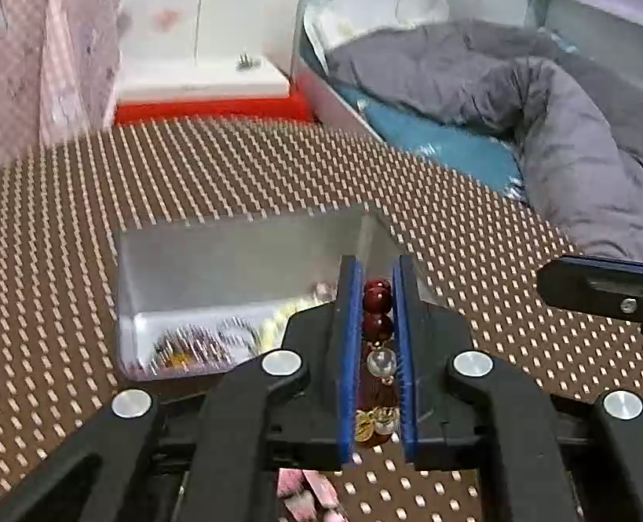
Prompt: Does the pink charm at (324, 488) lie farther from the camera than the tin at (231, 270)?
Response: No

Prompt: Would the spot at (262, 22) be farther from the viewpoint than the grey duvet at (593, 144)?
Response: Yes

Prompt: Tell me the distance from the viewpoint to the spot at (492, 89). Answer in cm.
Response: 114.1 centimetres

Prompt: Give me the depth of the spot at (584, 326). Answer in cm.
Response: 30.6 centimetres

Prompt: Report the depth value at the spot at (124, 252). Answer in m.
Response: 0.228 metres

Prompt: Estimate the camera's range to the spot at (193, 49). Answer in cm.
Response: 156.3 centimetres

